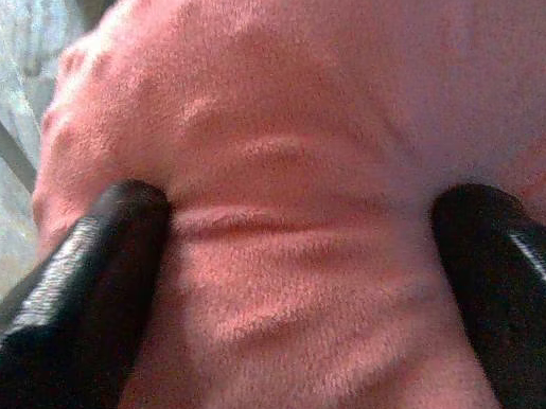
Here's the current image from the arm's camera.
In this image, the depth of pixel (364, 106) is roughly 86mm.
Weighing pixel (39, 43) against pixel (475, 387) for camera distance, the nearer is pixel (475, 387).
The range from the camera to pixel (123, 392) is 79mm.
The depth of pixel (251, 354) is 77mm.
